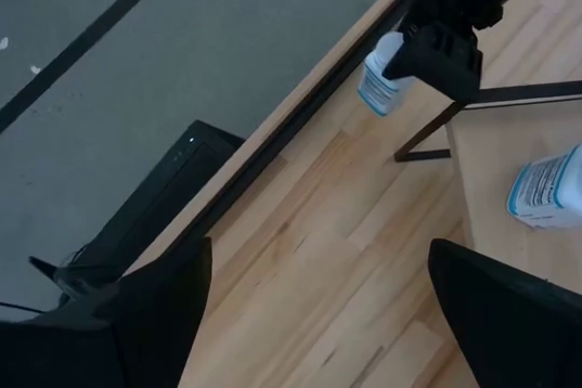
If the gripper must move toward the white bottle at <577, 186>, should it shift right or left in the camera image?
Answer: right
Which half of the photo, left or right, would you crop off to keep the white bottle at <577, 186>?
Answer: left
